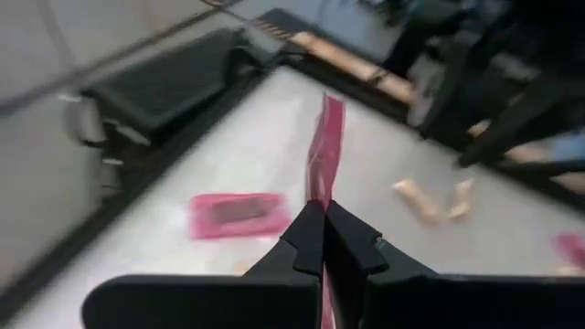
Question: What's the z-distance of the pink packet @ (230,215) from the camera?
Answer: 34.6 centimeters

Question: Work out how long the pink packet @ (230,215) is.
Answer: 11.3 centimeters

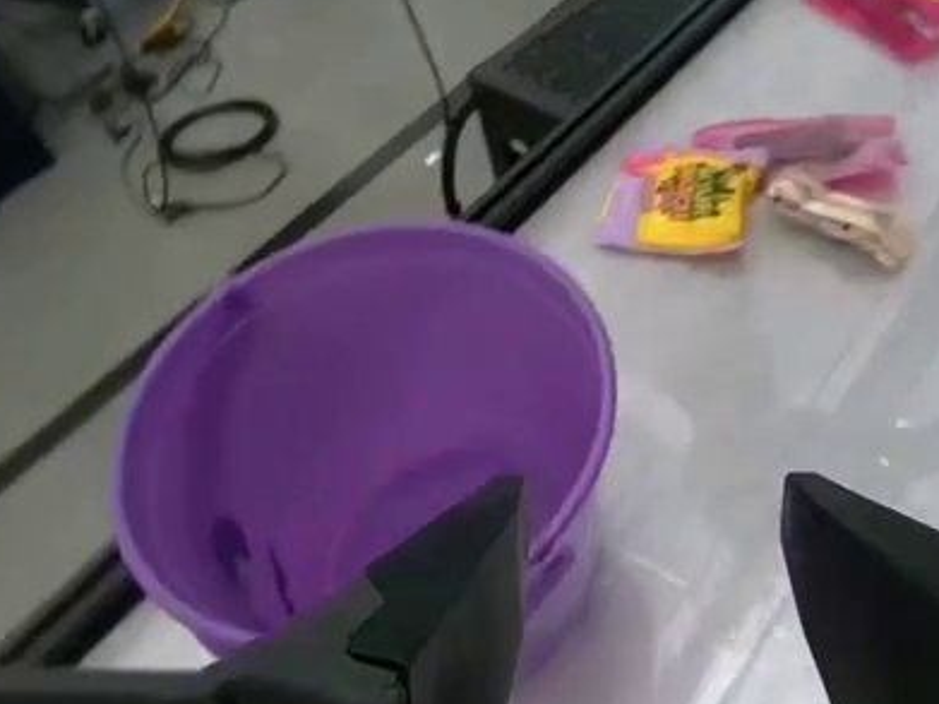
Question: What's the z-distance of the yellow candy packet @ (673,212) from the camera?
Answer: 40.9 centimeters

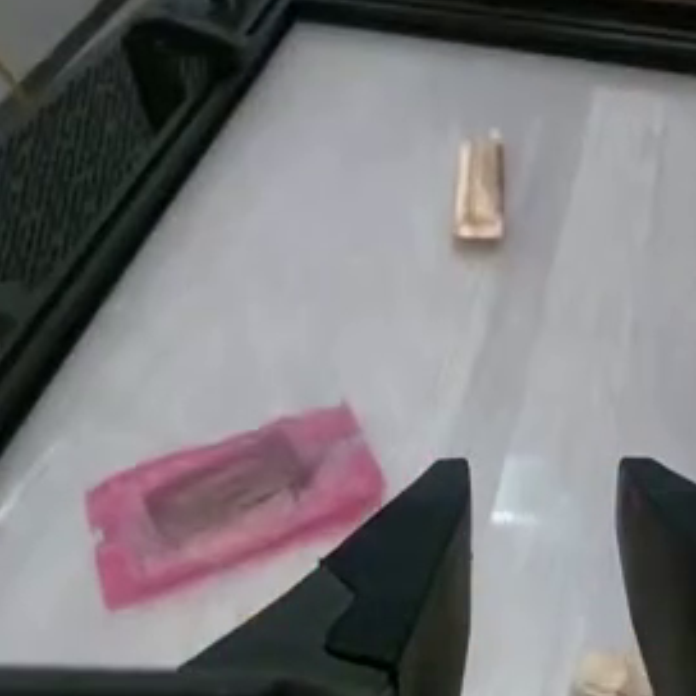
Question: What's the z-distance of the pink packet @ (226,500) from the camera?
Answer: 32.7 centimeters

